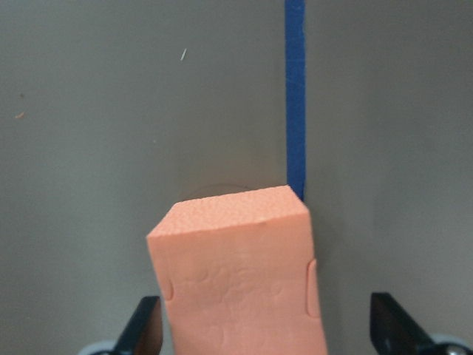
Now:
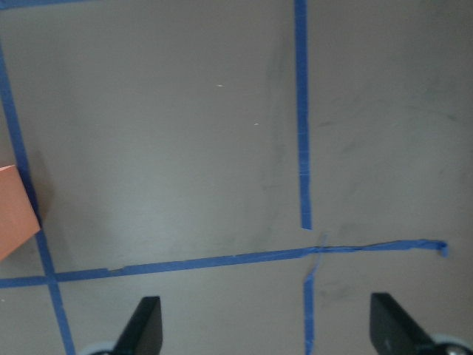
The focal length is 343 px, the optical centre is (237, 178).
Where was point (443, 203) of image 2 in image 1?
out of view
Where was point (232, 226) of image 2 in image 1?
out of view
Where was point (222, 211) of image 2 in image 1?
out of view
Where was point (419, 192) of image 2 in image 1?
out of view
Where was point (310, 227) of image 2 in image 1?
out of view
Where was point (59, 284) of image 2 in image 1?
out of view
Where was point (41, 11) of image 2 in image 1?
out of view
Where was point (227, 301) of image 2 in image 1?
out of view
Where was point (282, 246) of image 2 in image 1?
out of view
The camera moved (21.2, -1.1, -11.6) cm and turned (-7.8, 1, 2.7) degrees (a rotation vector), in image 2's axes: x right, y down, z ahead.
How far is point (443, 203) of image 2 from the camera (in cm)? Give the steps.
Same point in image 1: out of view, so can't triangulate
Depth ≈ 31.8 cm
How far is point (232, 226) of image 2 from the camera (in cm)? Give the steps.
Same point in image 1: out of view, so can't triangulate
Depth ≈ 31.7 cm
